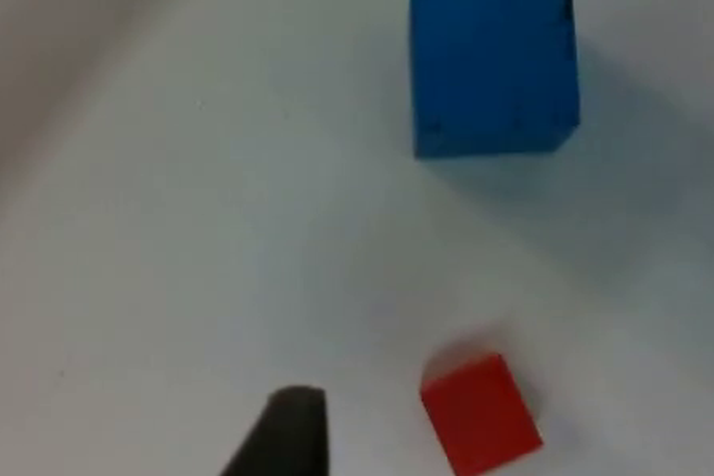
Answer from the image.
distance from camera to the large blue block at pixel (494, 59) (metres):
0.288
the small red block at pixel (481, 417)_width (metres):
0.027
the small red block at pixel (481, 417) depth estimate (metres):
0.295
